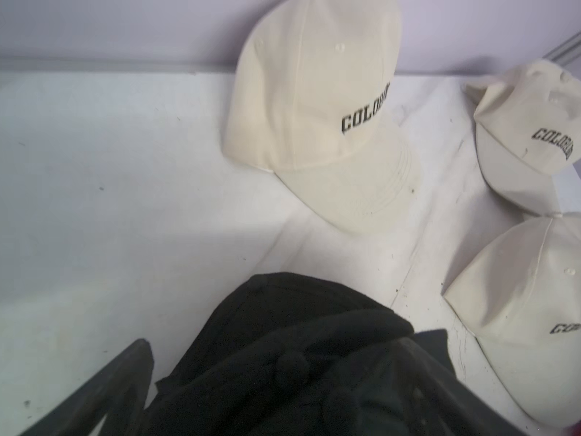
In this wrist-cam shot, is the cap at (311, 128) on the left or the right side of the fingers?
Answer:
Right
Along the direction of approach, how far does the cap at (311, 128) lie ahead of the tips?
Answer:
0.173 m
